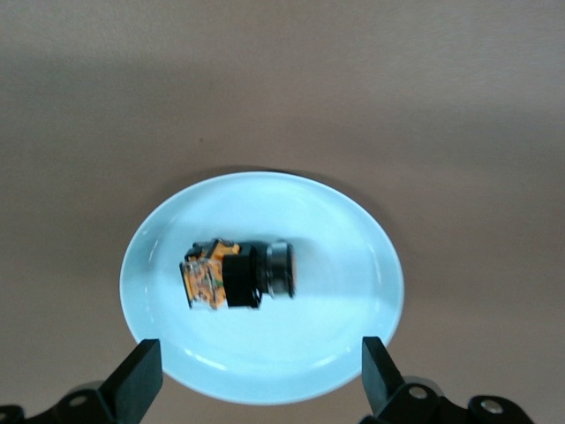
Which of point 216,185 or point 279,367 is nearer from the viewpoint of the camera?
point 216,185

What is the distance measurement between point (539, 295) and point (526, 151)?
11.5cm

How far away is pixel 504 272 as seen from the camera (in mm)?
243

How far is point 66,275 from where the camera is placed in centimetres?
24.1

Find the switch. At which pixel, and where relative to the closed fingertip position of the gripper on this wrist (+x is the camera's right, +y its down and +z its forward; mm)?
(237, 274), offset (-18, -28, 39)

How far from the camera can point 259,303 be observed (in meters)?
0.215

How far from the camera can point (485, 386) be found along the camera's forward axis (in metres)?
0.290

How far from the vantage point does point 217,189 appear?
211 mm

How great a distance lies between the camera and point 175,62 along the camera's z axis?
186 mm

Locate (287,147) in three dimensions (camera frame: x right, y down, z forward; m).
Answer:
(0.001, -0.041, 0.206)

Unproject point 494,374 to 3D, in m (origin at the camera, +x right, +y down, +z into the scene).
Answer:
(0.176, 0.133, 0.284)

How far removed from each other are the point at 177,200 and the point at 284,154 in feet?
0.231

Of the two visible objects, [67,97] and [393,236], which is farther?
[393,236]

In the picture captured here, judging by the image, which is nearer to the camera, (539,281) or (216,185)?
(216,185)

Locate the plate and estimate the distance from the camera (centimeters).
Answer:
(353,265), 23.4 centimeters

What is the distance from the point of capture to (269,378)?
273mm

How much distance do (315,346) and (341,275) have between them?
2.64 inches

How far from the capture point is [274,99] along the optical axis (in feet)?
0.638

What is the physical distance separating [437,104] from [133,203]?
0.640ft
